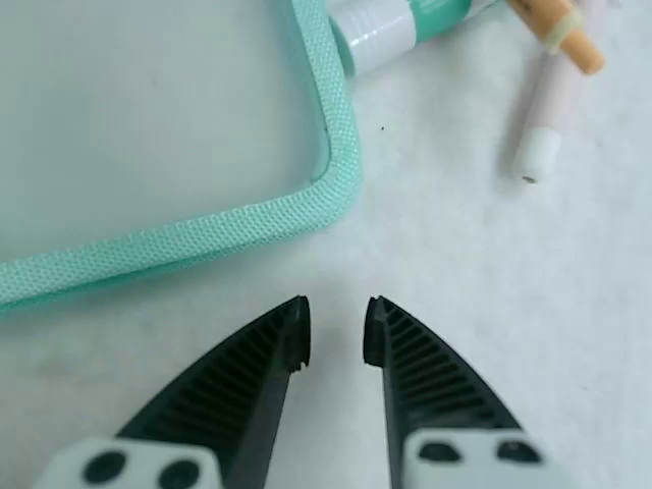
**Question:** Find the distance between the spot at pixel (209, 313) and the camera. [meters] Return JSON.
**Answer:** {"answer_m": 0.167}

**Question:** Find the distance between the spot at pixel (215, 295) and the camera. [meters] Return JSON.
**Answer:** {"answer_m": 0.168}

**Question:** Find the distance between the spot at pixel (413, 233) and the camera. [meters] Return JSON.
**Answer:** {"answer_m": 0.187}

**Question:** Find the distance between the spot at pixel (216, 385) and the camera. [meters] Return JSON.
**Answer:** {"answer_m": 0.099}

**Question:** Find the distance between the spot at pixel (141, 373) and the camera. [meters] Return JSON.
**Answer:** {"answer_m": 0.161}

